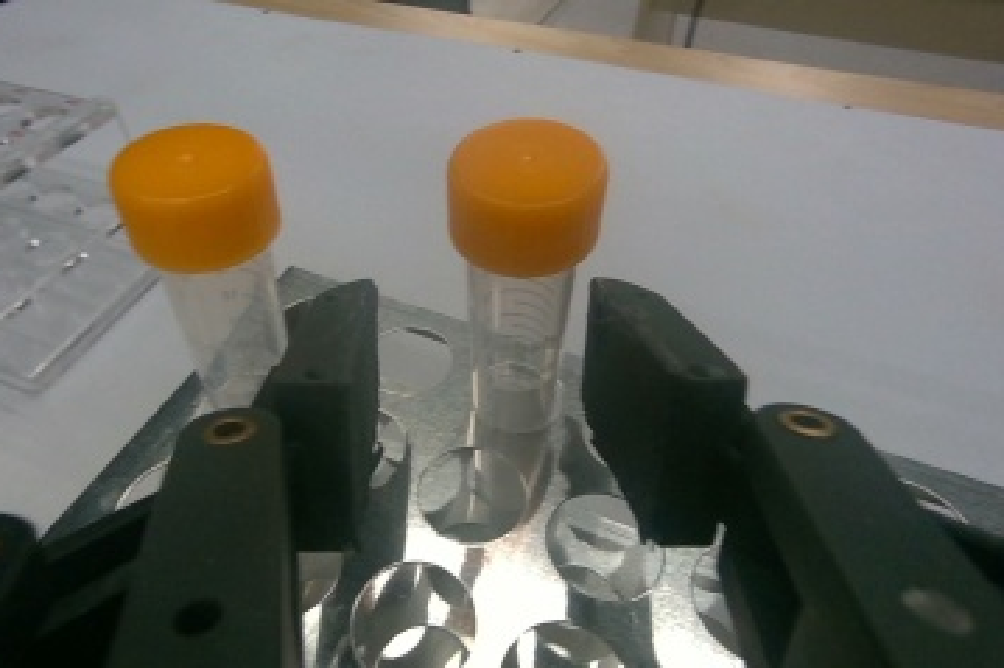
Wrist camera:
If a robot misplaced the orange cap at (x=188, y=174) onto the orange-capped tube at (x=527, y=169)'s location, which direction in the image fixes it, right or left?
left
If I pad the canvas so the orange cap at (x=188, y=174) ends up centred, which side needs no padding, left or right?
right
